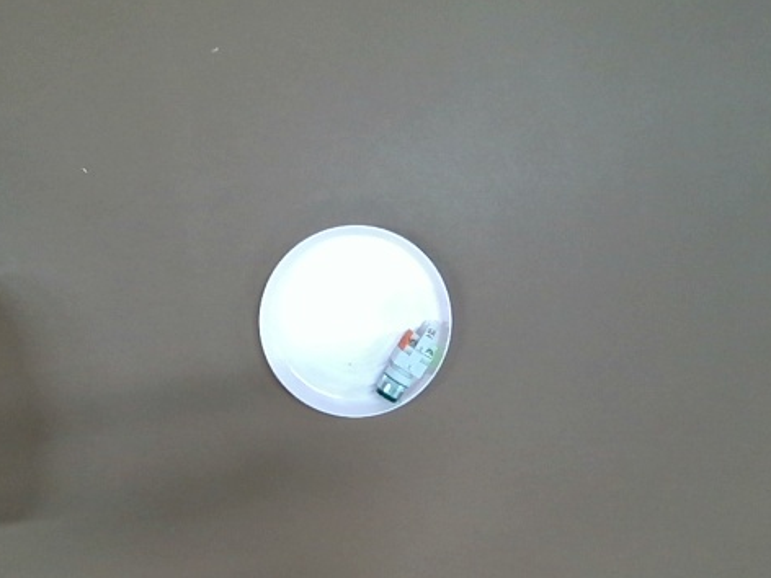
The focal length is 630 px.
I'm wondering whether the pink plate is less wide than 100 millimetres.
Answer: No
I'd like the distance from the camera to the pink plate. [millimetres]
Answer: The pink plate has a depth from the camera of 619 millimetres.
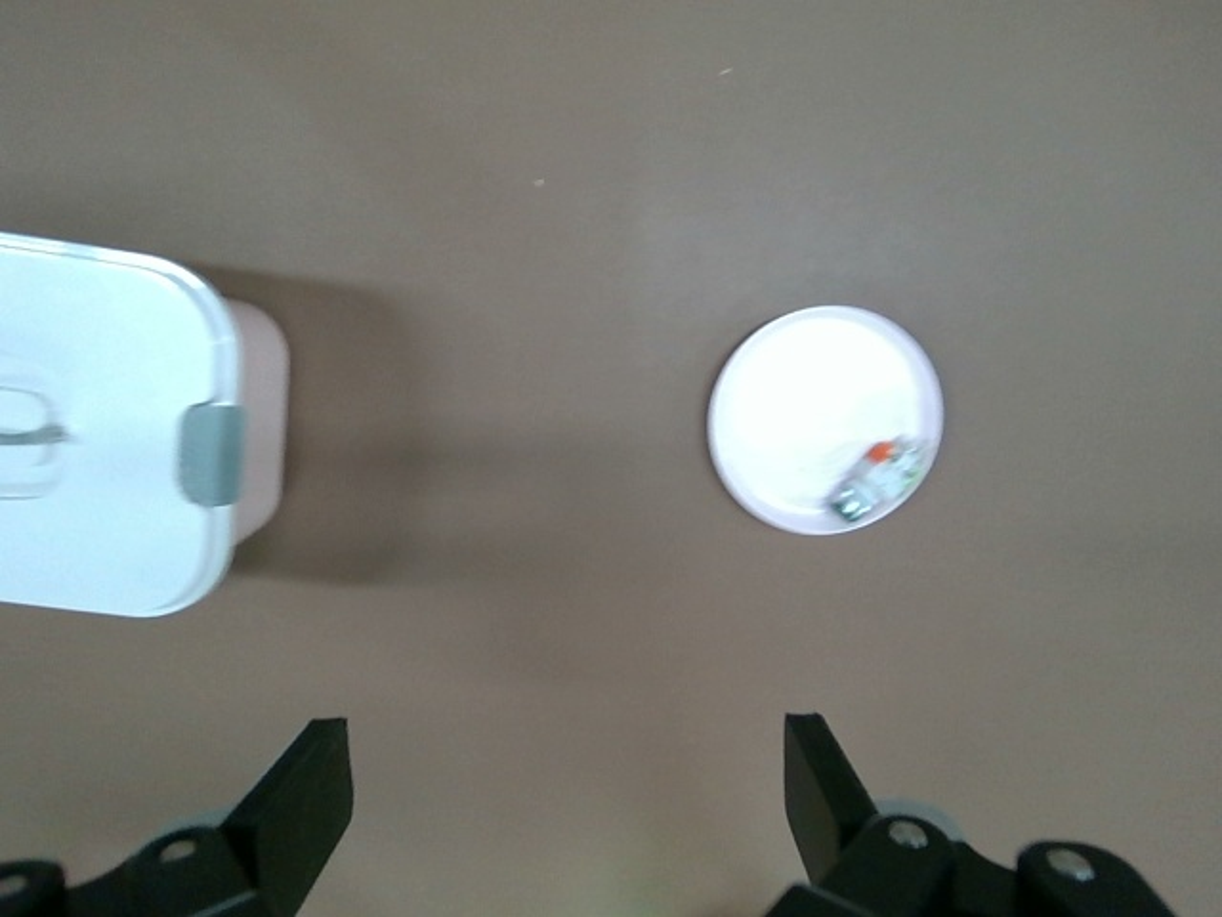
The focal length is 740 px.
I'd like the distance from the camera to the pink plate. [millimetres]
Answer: The pink plate has a depth from the camera of 610 millimetres.
